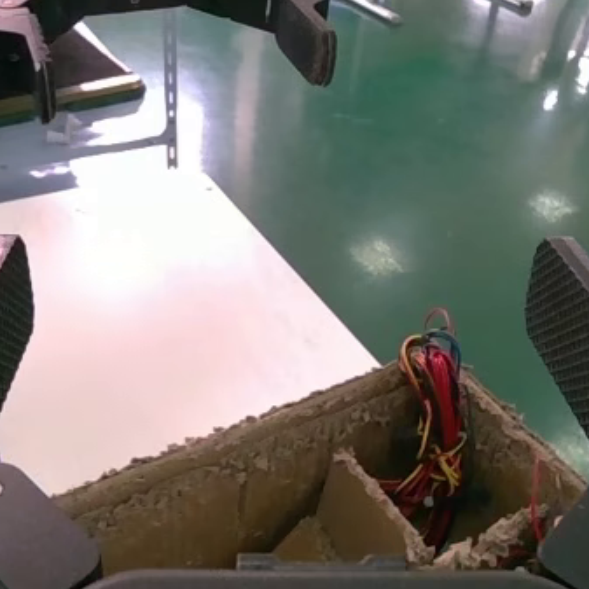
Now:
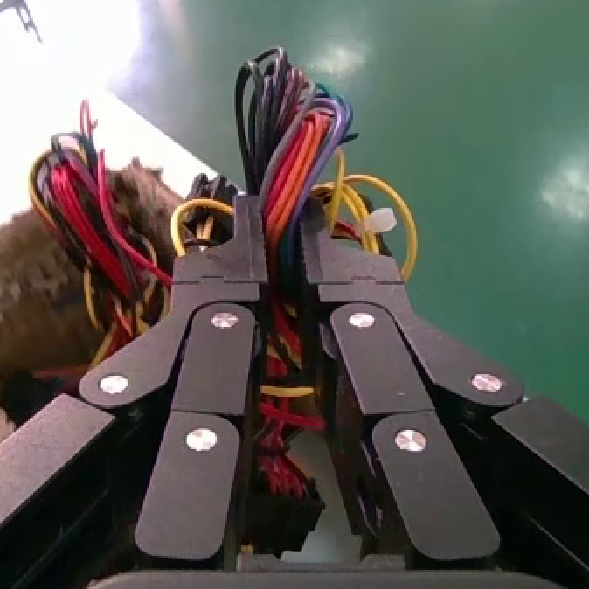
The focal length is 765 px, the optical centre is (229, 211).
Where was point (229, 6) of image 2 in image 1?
[331, 191]
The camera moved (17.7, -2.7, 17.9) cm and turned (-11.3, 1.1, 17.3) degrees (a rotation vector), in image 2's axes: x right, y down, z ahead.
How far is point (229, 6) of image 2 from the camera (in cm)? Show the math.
Same point in image 1: (331, 191)
Lens distortion: small
Corrected for the turn = (331, 191) rotated by (11.3, -1.1, -17.3) degrees = (285, 11)
Disparity in x = 285 - 229 = 56 px
Pixels from centre = 285 - 229 = 56 px
Depth = (focal length * move right - pixels from centre * move ahead) / disparity = (765 * 17.7 - 56 * 17.9) / 56 = (13540.5 - 1002.4) / 56 = 12538.1 / 56 = 223.9 cm
